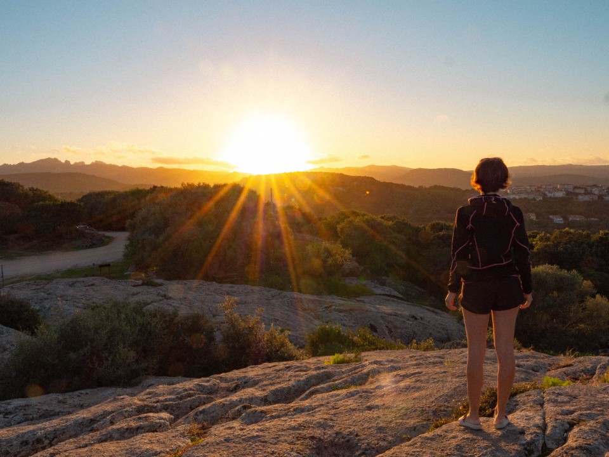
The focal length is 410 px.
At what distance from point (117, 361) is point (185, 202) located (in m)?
12.9

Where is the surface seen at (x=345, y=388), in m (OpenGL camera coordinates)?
(0.44, -1.73, -4.51)

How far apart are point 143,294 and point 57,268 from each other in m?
7.94

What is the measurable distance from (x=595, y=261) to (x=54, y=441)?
2915cm

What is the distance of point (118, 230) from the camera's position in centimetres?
2791

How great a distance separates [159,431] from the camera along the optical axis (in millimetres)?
3768

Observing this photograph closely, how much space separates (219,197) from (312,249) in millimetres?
5121

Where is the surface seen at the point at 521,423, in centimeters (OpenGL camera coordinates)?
(157, -141, -300)

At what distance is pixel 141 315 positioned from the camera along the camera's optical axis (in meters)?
7.30

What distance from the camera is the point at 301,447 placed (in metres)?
2.99

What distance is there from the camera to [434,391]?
3855mm

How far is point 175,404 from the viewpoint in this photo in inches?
176

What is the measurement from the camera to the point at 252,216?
17922 millimetres

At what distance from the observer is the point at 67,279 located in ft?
40.5

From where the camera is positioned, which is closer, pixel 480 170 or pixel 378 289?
pixel 480 170

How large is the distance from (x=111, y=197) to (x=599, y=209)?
67815 mm

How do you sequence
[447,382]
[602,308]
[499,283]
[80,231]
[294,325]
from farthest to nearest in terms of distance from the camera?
[80,231] → [602,308] → [294,325] → [447,382] → [499,283]

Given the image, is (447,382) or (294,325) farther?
(294,325)

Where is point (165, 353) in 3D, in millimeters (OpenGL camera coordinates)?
(-2333, -2098, -6980)

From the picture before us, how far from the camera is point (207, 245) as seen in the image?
15672 mm

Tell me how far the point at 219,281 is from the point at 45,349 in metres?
8.57

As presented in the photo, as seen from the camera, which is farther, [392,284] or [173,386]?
[392,284]

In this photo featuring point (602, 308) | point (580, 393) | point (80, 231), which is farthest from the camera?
point (80, 231)
